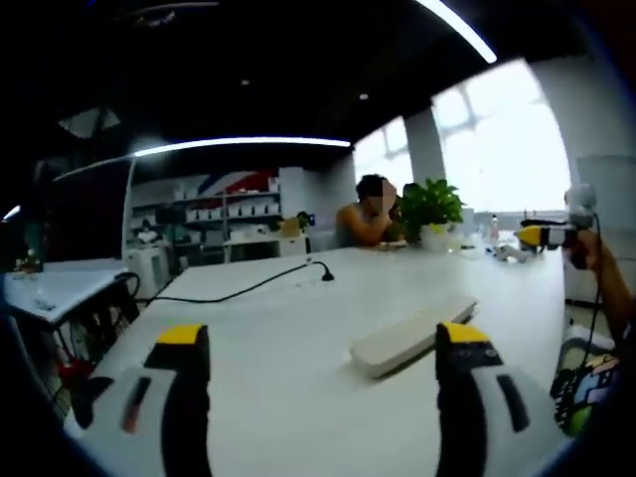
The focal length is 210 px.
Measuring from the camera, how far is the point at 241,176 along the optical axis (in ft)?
15.605

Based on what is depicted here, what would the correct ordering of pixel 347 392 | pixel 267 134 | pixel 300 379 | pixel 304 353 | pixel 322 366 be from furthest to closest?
1. pixel 267 134
2. pixel 304 353
3. pixel 322 366
4. pixel 300 379
5. pixel 347 392

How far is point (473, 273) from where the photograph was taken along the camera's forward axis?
18.91 inches

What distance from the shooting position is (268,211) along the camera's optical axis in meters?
4.930

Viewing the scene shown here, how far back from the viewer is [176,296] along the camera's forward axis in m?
0.469

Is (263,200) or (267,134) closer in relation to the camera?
(267,134)

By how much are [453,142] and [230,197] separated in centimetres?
461.0

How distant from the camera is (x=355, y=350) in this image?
0.707 ft

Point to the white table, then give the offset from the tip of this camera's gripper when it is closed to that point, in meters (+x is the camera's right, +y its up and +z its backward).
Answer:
(298,298), offset (-0.057, -0.100, -0.354)

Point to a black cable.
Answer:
[248, 288]

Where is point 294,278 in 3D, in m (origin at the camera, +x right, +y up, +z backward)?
(-0.095, -0.142, -0.669)

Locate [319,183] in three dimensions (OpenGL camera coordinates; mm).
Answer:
(-110, 1425, -5587)

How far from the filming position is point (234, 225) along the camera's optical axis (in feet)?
14.988

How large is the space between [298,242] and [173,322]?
2649 mm

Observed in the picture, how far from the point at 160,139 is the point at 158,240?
6.481 ft

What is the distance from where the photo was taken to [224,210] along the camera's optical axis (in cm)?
445.2

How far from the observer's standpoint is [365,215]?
1379 millimetres

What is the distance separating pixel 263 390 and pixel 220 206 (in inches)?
195.76

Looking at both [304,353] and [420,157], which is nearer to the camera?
[304,353]
